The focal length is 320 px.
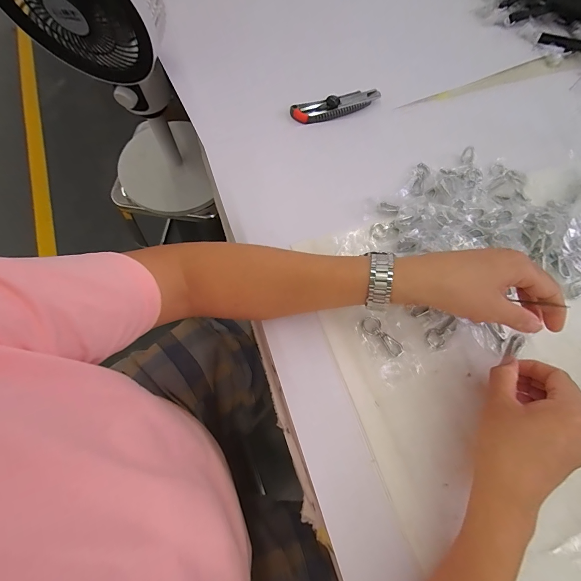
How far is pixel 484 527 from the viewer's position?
0.859 ft

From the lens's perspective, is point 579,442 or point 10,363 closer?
point 10,363

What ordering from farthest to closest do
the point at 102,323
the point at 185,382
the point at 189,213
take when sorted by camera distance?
the point at 189,213 > the point at 185,382 > the point at 102,323

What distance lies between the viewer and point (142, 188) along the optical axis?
79.3 cm

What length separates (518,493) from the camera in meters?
0.261

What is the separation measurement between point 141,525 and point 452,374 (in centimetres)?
33.6

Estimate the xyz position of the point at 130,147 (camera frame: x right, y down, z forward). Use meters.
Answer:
(-0.410, -0.366, 0.814)

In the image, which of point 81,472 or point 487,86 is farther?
point 487,86

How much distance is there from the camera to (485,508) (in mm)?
268

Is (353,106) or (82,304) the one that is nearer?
(82,304)

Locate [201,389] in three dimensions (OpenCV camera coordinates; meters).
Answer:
(-0.132, 0.147, 0.474)

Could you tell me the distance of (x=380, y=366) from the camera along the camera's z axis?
36.6 cm

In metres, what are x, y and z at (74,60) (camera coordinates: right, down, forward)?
(-0.353, -0.376, 0.519)

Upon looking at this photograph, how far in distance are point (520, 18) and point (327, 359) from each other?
748mm

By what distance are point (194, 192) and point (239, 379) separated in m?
0.500

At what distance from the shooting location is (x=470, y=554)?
0.261 m

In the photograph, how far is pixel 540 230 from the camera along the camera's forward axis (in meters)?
0.426

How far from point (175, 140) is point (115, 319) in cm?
75.2

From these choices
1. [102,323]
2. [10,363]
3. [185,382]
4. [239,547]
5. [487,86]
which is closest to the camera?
[10,363]

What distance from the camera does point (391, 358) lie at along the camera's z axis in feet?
1.213

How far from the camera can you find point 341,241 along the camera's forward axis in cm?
42.5

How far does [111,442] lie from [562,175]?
63.1 cm

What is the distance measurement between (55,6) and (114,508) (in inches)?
22.56
